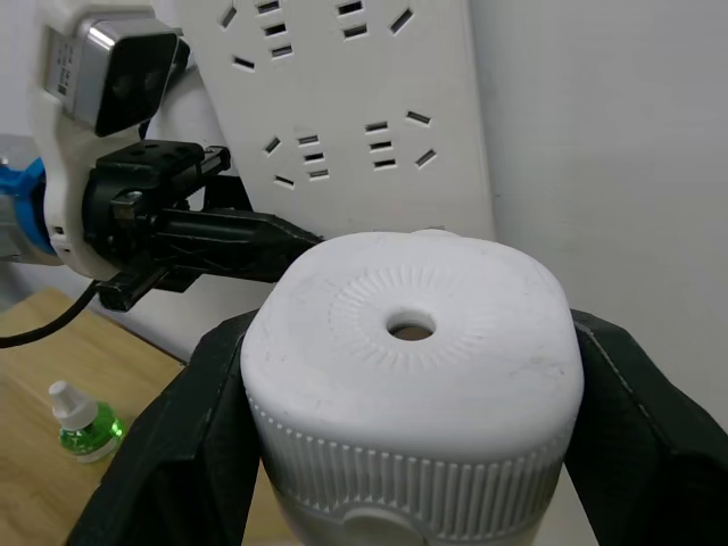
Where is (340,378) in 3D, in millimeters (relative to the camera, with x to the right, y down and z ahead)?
(-4, 16, 66)

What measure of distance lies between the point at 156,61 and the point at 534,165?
0.146 metres

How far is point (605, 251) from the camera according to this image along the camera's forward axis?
0.551 ft

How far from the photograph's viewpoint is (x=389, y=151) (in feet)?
0.517

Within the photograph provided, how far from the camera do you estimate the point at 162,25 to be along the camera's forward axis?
16.1 cm

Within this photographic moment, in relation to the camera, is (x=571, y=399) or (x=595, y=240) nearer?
(x=571, y=399)

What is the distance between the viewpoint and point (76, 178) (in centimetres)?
17.2

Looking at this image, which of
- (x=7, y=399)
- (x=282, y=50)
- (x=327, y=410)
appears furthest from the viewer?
(x=7, y=399)

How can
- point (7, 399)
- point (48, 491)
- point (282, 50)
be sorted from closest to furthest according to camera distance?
point (282, 50), point (48, 491), point (7, 399)

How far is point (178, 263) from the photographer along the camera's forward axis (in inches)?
7.07

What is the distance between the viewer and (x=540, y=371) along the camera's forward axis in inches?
2.63

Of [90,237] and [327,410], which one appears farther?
[90,237]

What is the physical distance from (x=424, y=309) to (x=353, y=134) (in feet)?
0.316

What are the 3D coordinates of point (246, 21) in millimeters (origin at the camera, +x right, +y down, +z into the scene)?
(-38, -82, 142)

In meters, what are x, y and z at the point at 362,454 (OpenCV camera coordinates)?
(0.000, 0.025, 0.061)

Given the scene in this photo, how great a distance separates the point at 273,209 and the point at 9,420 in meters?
0.391

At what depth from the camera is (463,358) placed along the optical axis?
0.228ft

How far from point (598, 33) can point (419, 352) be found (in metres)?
0.121

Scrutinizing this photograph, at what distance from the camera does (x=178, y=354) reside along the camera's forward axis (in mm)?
491

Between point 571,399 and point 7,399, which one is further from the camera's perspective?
point 7,399

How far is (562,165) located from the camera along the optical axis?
158mm

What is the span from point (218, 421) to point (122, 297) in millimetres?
128

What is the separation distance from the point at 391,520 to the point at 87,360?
0.495 m
